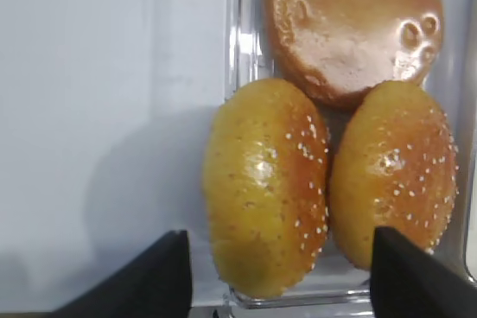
From where the picture was taken, the plain brown bun at pixel (340,41) is about 21.3 centimetres away.
From where the picture was taken, the sesame bun at pixel (265,153) is about 14.6 centimetres away.
The gripper-frame vertical offset from the gripper line to the plain brown bun at pixel (340,41) comes out to 5.6 centimetres up.
